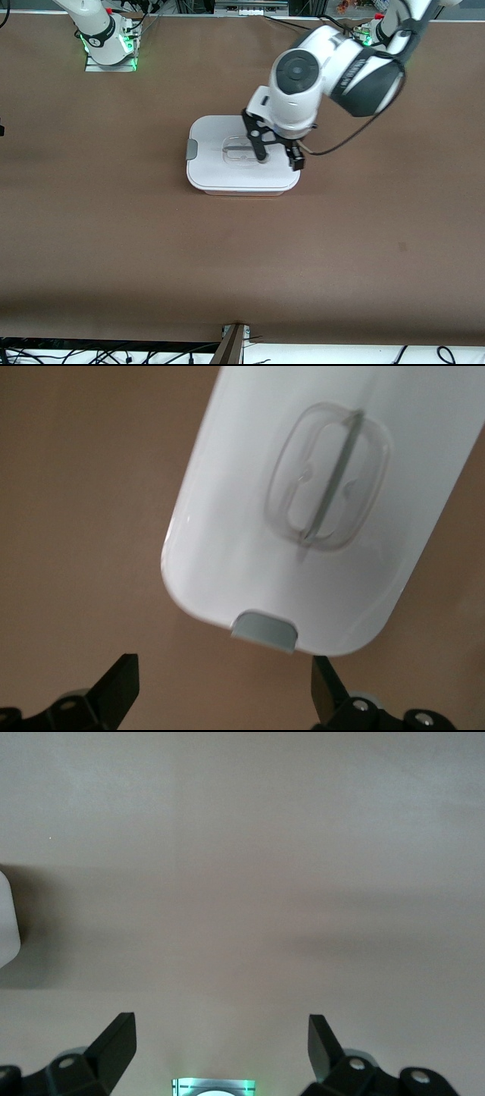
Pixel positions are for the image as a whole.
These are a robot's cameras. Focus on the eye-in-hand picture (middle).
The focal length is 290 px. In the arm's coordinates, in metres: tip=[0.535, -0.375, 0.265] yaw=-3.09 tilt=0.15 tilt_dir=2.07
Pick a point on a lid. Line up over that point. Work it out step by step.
Lid: at (250, 562)
Spot straight below the gripper: (225, 589)
Offset right in the picture ~ 0.024 m
Offset up in the picture ~ 0.025 m
Picture right, in the arm's axes = (cos(yaw), sin(yaw)) = (cos(-3.09), sin(-3.09)) = (-0.999, -0.052)
Picture up, in the arm's axes = (-sin(yaw), cos(yaw)) = (0.052, -0.999)
Move = offset right * picture right + offset up * picture up = 0.024 * (-0.999, -0.052) + 0.025 * (0.052, -0.999) = (-0.023, -0.026) m
Goal = tip + move = (0.535, -0.375) + (-0.023, -0.026) = (0.512, -0.401) m
Length of the move = sqrt((-0.023)**2 + (-0.026)**2) = 0.035 m
Already lined up (within 0.02 m)? 0.035 >= 0.02, so no
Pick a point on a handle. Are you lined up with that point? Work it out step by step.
Handle: at (329, 491)
Spot straight below the gripper: (225, 589)
Offset right in the picture ~ 0.097 m
Offset up in the picture ~ 0.089 m
Picture right, in the arm's axes = (cos(yaw), sin(yaw)) = (cos(-3.09), sin(-3.09)) = (-0.999, -0.052)
Picture up, in the arm's axes = (-sin(yaw), cos(yaw)) = (0.052, -0.999)
Move = offset right * picture right + offset up * picture up = 0.097 * (-0.999, -0.052) + 0.089 * (0.052, -0.999) = (-0.092, -0.094) m
Goal = tip + move = (0.535, -0.375) + (-0.092, -0.094) = (0.443, -0.469) m
Length of the move = sqrt((-0.092)**2 + (-0.094)**2) = 0.132 m
Lined up (within 0.02 m)? 0.132 >= 0.02, so no
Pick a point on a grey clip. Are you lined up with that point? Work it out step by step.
Grey clip: at (261, 630)
Spot straight below the gripper: (225, 589)
Offset right in the picture ~ 0.033 m
Offset up in the picture ~ -0.043 m
Picture right, in the arm's axes = (cos(yaw), sin(yaw)) = (cos(-3.09), sin(-3.09)) = (-0.999, -0.052)
Picture up, in the arm's axes = (-sin(yaw), cos(yaw)) = (0.052, -0.999)
Move = offset right * picture right + offset up * picture up = 0.033 * (-0.999, -0.052) + (-0.043) * (0.052, -0.999) = (-0.035, 0.041) m
Goal = tip + move = (0.535, -0.375) + (-0.035, 0.041) = (0.500, -0.334) m
Length of the move = sqrt((-0.035)**2 + 0.041**2) = 0.054 m
Lined up (within 0.02 m)? 0.054 >= 0.02, so no
